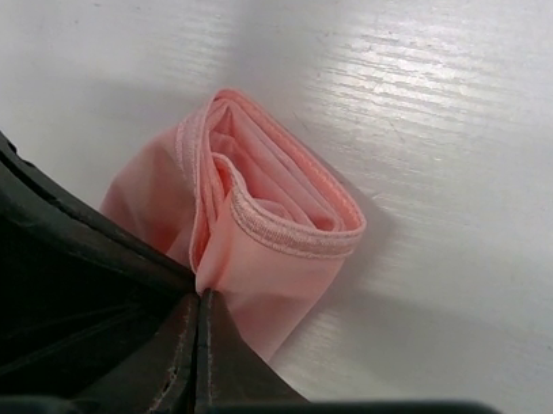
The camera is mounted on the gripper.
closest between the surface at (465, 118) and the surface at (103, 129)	the surface at (465, 118)
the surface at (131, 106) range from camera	19 centimeters
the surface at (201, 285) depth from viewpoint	15 centimeters
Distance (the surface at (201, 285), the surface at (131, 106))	8 centimeters
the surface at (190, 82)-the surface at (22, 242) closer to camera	the surface at (22, 242)
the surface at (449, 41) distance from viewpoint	15 centimeters
